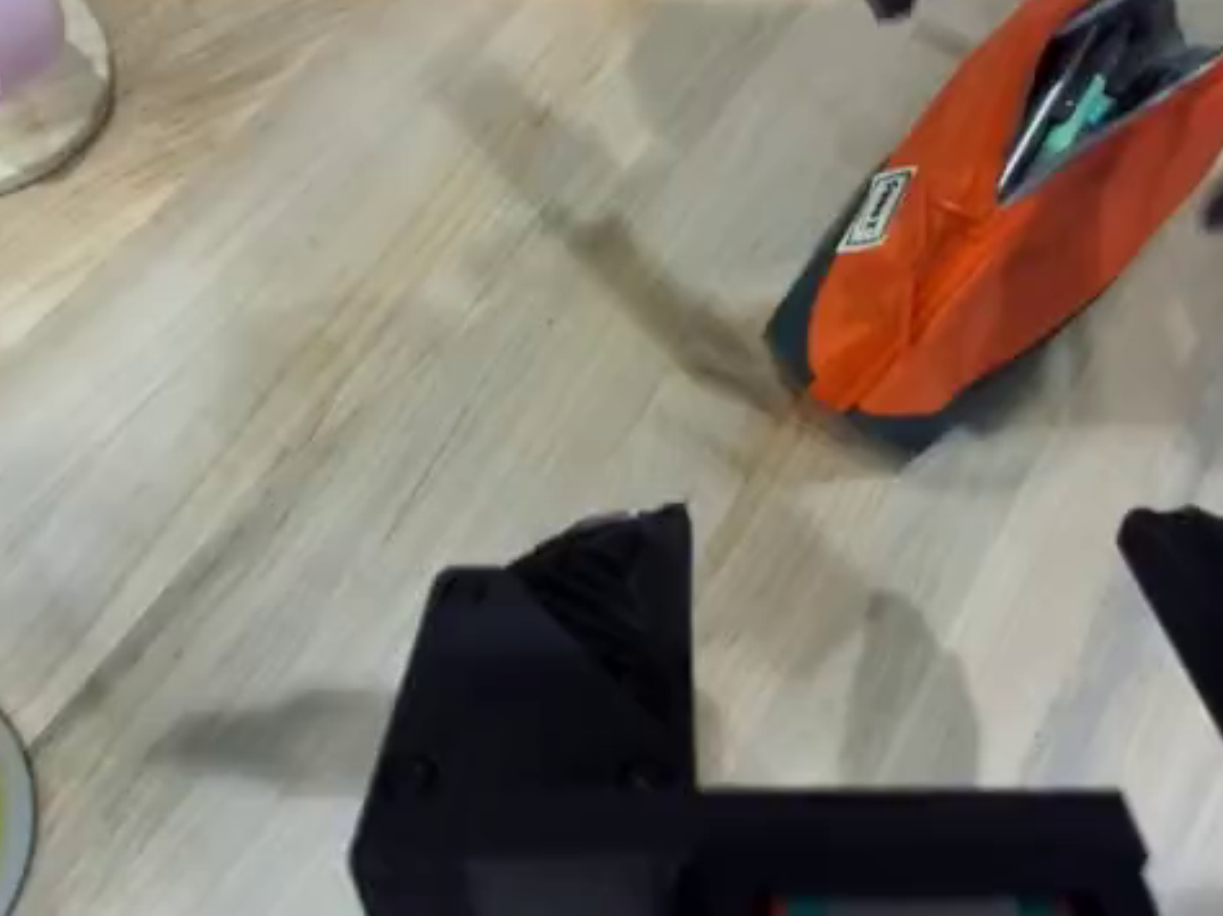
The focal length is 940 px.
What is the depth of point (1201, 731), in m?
0.348
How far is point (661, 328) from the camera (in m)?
0.355
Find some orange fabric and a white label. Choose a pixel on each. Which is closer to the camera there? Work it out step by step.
Orange fabric: pixel (948, 298), depth ≈ 28.7 cm
White label: pixel (868, 230), depth ≈ 33.4 cm
Comparison: 28.7 < 33.4
Closer: orange fabric
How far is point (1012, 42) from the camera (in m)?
0.311
